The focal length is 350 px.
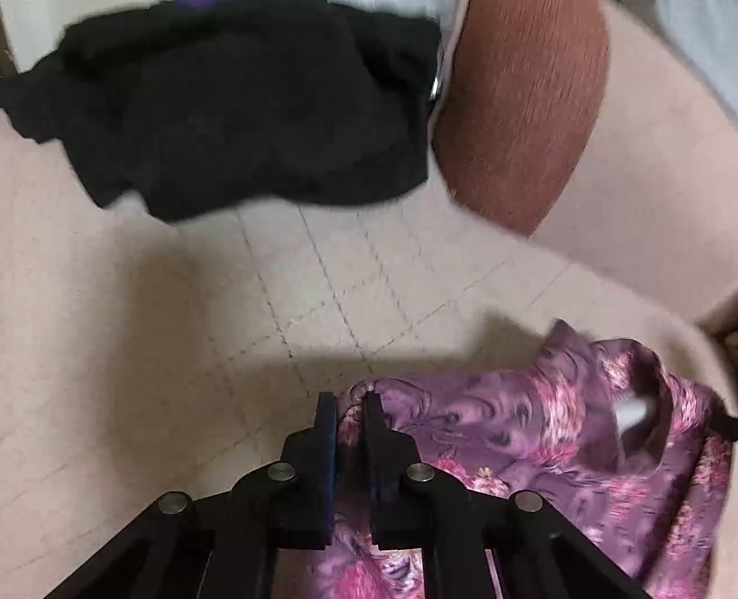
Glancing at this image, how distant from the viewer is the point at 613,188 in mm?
250

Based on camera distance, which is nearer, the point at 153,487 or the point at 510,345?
the point at 153,487

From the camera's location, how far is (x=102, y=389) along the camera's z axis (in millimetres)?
140

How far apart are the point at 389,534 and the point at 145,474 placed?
132 mm

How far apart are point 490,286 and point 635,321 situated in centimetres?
17.0

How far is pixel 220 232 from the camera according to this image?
0.640 ft

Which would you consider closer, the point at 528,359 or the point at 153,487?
the point at 153,487

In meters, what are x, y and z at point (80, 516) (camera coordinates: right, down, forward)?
(-0.143, 0.109, 0.106)

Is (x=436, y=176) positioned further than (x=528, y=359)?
Yes

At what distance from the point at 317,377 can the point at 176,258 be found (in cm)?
10.6

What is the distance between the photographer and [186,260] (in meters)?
0.182

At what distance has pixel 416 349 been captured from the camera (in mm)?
191

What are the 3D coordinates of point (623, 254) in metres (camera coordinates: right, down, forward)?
(0.260, -0.047, 0.290)

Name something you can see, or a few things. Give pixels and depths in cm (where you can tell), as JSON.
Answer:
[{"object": "pink quilted sofa seat", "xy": [152, 315], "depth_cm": 16.3}, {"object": "rust-brown armrest", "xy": [524, 85]}]

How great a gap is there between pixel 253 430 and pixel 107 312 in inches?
4.22

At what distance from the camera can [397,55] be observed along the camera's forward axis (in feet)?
0.661

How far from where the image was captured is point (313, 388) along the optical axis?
16.8cm

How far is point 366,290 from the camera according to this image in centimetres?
20.1
